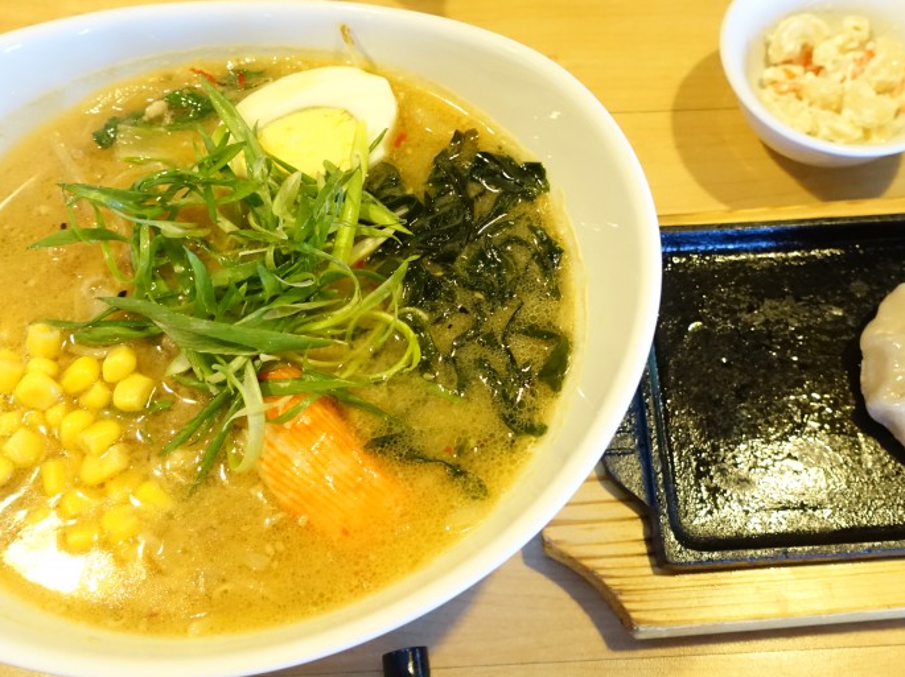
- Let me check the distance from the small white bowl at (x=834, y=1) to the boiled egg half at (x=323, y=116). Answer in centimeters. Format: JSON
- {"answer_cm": 21.4}
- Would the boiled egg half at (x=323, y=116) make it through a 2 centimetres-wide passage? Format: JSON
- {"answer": false}
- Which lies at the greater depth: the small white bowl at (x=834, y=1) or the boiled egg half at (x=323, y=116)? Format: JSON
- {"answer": "small white bowl"}
